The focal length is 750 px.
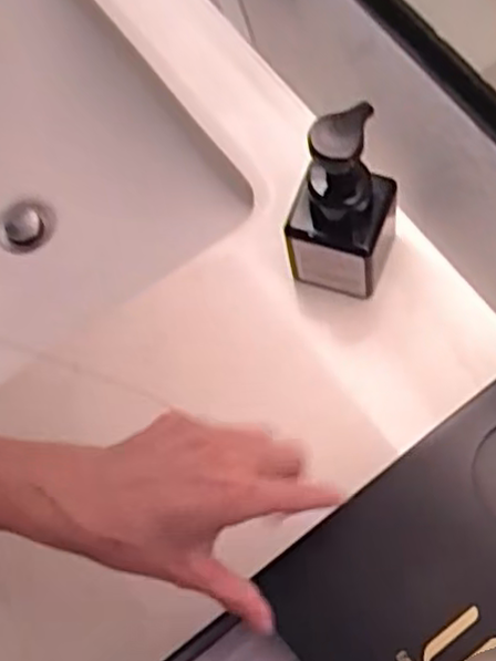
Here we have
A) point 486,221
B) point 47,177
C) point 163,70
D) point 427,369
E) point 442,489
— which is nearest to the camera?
point 442,489

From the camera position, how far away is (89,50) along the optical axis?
0.803 m

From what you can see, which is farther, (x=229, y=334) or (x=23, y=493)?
(x=229, y=334)

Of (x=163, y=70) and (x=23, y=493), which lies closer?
(x=23, y=493)

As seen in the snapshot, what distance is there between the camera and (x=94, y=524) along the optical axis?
0.352 meters

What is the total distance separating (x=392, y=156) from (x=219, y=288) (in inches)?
6.61

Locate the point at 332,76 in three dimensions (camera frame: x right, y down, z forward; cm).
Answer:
(7.1, -19.6, 63.9)

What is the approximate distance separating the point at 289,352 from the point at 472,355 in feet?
0.484

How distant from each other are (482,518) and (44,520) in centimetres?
25.2

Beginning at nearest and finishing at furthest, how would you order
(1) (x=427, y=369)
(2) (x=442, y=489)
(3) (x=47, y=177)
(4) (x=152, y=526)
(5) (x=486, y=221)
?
(4) (x=152, y=526) → (2) (x=442, y=489) → (5) (x=486, y=221) → (1) (x=427, y=369) → (3) (x=47, y=177)

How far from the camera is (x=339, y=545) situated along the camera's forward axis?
0.445 m

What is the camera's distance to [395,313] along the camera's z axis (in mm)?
603

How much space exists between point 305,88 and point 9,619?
49.0 cm

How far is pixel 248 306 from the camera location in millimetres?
619

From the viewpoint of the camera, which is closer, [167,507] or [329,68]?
[167,507]

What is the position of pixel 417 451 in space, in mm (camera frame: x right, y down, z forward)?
(108, 77, 461)

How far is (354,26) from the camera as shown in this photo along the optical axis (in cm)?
55.3

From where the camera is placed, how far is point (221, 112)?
0.728m

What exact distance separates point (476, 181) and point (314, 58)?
0.667 feet

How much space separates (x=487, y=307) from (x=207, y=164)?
302 mm

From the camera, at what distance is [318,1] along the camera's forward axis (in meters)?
0.573

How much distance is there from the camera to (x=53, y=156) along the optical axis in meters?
0.861

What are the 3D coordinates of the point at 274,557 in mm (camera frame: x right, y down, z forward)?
(15, 139, 443)
